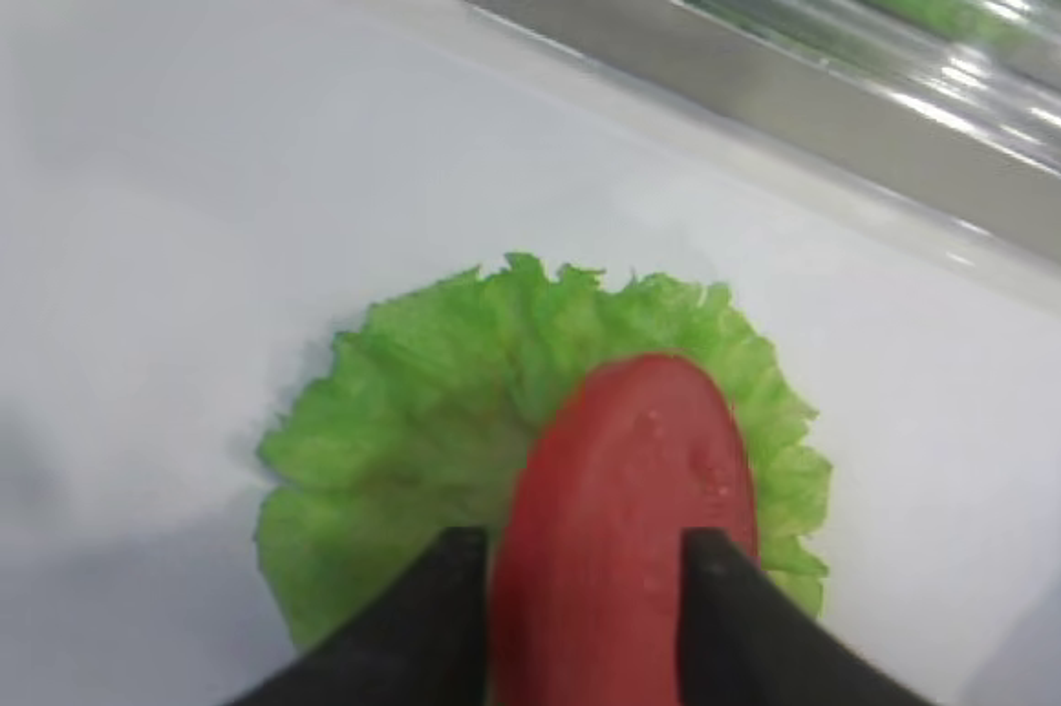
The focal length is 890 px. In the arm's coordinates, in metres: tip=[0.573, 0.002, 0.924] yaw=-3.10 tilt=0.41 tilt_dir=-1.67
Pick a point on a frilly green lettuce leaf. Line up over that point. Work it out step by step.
Frilly green lettuce leaf: at (386, 459)
Where the gripper would land: (587, 593)
Offset right in the picture ≈ -0.036 m
Offset up in the picture ≈ 0.017 m
Picture right, in the arm's axes = (cos(yaw), sin(yaw)) = (cos(-3.10), sin(-3.10)) = (-0.999, -0.042)
Picture up, in the arm's axes = (-sin(yaw), cos(yaw)) = (0.042, -0.999)
Move = offset right * picture right + offset up * picture up = -0.036 * (-0.999, -0.042) + 0.017 * (0.042, -0.999) = (0.037, -0.015) m
New position = tip + move = (0.573, 0.002) + (0.037, -0.015) = (0.610, -0.013) m
Distance to move = sqrt(0.037^2 + (-0.015)^2) = 0.040 m
Lined up to begin with (within 0.02 m)? 0.040 >= 0.02, so no
